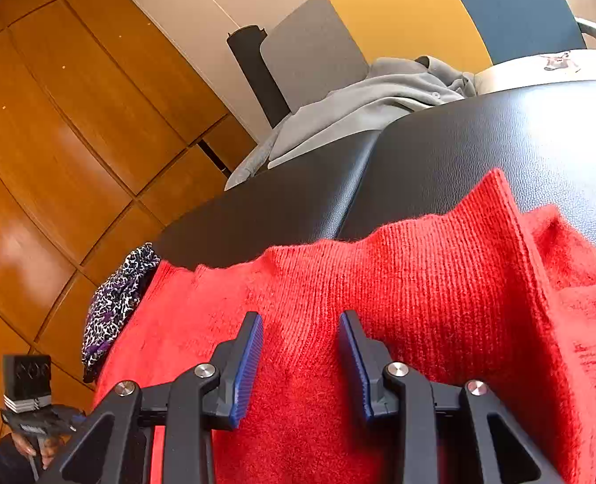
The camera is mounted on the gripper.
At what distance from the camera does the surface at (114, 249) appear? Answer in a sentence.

The surface at (114, 249) appears at a camera distance of 37.5 inches.

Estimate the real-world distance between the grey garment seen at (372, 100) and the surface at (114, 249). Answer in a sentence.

The surface at (114, 249) lies at a distance from the grey garment seen at (372, 100) of about 42.9 inches.

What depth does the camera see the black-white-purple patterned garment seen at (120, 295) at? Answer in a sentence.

The black-white-purple patterned garment seen at (120, 295) lies at roughly 17.1 inches from the camera.

